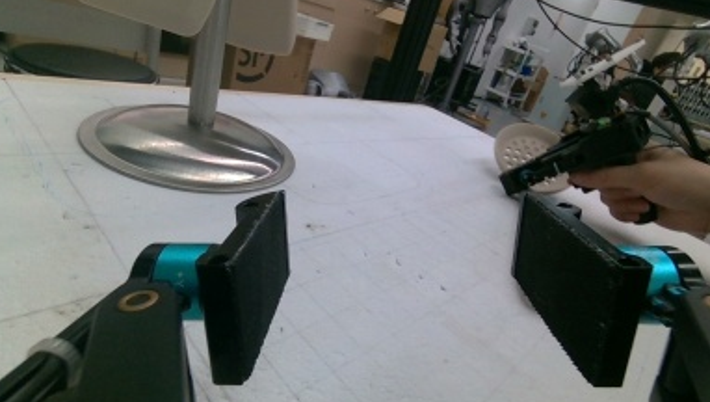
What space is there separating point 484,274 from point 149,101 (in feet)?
1.03

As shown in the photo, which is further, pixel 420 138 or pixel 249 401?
pixel 420 138

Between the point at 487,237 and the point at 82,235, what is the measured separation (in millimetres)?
267

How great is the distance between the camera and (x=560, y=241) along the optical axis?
8.2 centimetres

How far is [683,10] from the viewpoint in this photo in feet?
2.96

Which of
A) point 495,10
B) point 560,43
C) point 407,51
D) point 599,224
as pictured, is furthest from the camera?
point 560,43

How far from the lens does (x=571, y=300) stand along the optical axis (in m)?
0.08

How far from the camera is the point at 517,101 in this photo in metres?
4.55

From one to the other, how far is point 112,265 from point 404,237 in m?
0.17

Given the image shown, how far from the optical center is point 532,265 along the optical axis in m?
0.09

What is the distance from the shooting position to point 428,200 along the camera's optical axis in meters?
0.35

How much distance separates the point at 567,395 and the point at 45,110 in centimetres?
36.9

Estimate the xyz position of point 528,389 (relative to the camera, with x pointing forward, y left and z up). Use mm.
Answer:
(185, -81, -88)

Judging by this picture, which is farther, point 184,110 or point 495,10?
point 495,10

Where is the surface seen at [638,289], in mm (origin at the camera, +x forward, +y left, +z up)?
(65, -47, -15)

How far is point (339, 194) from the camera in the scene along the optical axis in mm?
307

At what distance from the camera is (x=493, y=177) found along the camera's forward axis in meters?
0.47

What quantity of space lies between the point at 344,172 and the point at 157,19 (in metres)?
0.17

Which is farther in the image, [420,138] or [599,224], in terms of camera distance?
[420,138]

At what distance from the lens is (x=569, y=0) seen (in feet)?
12.81

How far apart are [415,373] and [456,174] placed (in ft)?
0.97

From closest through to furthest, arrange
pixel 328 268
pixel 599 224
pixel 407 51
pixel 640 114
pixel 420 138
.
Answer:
1. pixel 328 268
2. pixel 640 114
3. pixel 599 224
4. pixel 420 138
5. pixel 407 51

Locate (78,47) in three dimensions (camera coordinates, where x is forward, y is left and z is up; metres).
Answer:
(1.142, 0.773, 0.430)
